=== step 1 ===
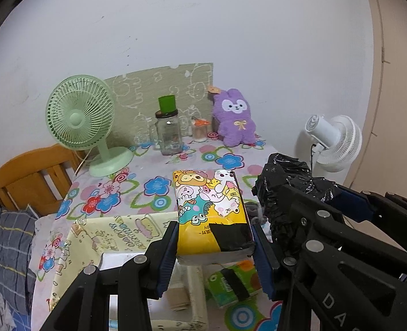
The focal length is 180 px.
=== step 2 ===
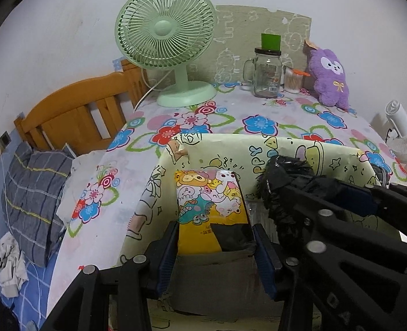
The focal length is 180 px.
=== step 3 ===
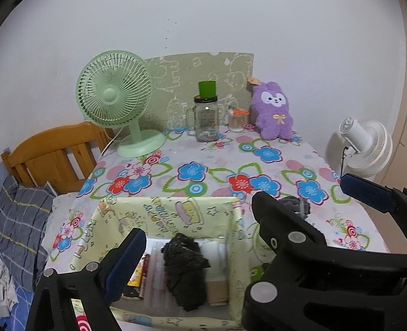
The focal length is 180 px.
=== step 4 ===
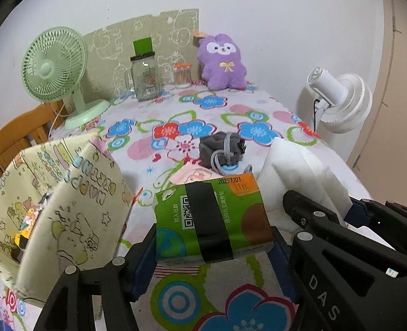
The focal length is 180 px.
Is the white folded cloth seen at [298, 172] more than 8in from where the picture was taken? No
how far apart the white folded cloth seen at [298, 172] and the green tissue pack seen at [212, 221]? 2.8in
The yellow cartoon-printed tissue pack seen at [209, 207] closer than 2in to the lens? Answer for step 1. No
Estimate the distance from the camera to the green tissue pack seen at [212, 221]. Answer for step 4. 4.0in
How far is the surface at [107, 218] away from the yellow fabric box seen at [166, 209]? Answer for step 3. 3.7in
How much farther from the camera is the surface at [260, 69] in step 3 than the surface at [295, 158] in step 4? 17.4in
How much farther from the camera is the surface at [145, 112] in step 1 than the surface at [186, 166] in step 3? 6.7in
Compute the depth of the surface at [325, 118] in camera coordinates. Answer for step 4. 22.5in
